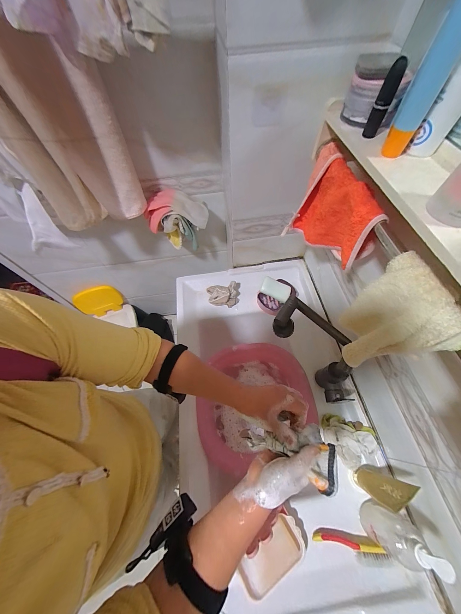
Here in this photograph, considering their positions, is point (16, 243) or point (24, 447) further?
point (16, 243)

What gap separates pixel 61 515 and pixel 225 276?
2.165 feet

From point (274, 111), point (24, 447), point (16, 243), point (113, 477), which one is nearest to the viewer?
point (24, 447)

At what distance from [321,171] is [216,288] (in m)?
0.433

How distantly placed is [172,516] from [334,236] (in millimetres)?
560

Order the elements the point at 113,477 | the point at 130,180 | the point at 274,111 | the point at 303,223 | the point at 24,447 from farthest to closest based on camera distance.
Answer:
the point at 130,180 → the point at 303,223 → the point at 274,111 → the point at 113,477 → the point at 24,447

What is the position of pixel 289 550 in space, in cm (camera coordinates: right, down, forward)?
(11.5, 47.8, 40.3)

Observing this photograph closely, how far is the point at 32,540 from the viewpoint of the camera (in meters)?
0.172

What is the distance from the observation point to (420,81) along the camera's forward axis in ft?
0.752

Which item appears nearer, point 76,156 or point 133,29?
point 133,29

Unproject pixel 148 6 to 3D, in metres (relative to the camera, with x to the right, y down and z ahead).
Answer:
(-0.114, -0.415, 0.284)

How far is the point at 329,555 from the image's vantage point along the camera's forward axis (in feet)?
1.412

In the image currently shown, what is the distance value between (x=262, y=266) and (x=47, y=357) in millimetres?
667

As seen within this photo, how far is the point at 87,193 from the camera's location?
1.814 feet

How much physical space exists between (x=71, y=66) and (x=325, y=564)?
1.085 metres

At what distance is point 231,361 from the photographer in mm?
682

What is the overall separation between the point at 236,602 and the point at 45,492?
1.598 feet

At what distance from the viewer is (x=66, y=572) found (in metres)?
0.180

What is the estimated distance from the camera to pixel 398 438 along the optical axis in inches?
18.14

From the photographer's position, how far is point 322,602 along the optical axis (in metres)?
0.385

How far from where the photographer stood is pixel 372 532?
1.335ft

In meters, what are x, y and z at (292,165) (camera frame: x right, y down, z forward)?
(0.151, -0.345, 0.500)
